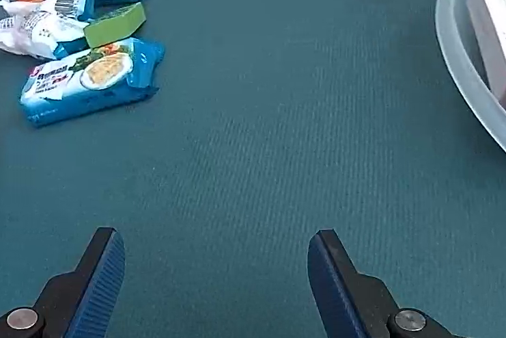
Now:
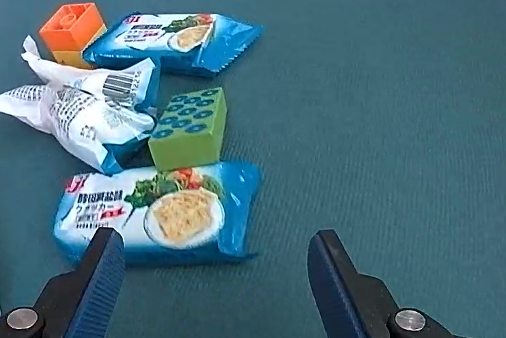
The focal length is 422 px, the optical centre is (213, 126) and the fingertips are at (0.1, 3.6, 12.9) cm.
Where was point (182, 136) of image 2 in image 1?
[105, 21]
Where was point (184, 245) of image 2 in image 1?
[105, 85]
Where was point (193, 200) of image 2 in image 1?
[112, 59]
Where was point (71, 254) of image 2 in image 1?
[32, 114]
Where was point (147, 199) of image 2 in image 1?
[83, 65]
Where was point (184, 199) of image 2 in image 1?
[107, 60]
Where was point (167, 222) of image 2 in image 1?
[95, 75]
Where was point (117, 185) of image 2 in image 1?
[64, 63]
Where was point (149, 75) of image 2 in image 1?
out of view
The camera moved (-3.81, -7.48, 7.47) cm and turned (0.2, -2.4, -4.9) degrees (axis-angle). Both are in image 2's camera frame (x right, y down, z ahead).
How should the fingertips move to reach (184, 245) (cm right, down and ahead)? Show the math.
Same point in image 1: (105, 85)
Lens distortion: small
With the camera's turn undone = (105, 85) rotated by (-0.2, 2.4, 4.9) degrees = (127, 79)
Shift in y = 79 - 245 = -166 px
Pixels from centre = 79 - 126 = -47 px
Depth = (focal length · move down - pixels from centre · move ahead) / shift = (422 · (-7.48) - (-47) · 7.47) / (-166) = (-3156.56 - (-351.09)) / (-166) = -2805.47 / (-166) = 16.9 cm
Right of the camera = (x - centre x) · depth / focal length = (184 - 213) · 16.9 / 422 = -1.2 cm
Down from the camera = (y - centre y) · depth / focal length = (245 - 126) · 16.9 / 422 = 4.8 cm
Offset = (right, down, depth) - fingertips = (-1.2, 4.8, 16.9) - (0.1, 3.6, 12.9) = (-1.3, 1.2, 4.0) cm
Between the fingers? no
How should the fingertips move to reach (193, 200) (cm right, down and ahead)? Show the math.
Same point in image 1: (112, 59)
Lens distortion: small
With the camera's turn undone = (112, 59) rotated by (-0.2, 2.4, 4.9) degrees = (136, 54)
Shift in y = 54 - 200 = -146 px
Pixels from centre = 54 - 126 = -72 px
Depth = (focal length · move down - pixels from centre · move ahead) / shift = (422 · (-7.48) - (-72) · 7.47) / (-146) = (-3156.56 - (-537.84)) / (-146) = -2618.72 / (-146) = 17.9 cm
Right of the camera = (x - centre x) · depth / focal length = (193 - 213) · 17.9 / 422 = -0.8 cm
Down from the camera = (y - centre y) · depth / focal length = (200 - 126) · 17.9 / 422 = 3.1 cm
Offset = (right, down, depth) - fingertips = (-0.8, 3.1, 17.9) - (0.1, 3.6, 12.9) = (-0.9, -0.5, 5.0) cm
Between the fingers? no
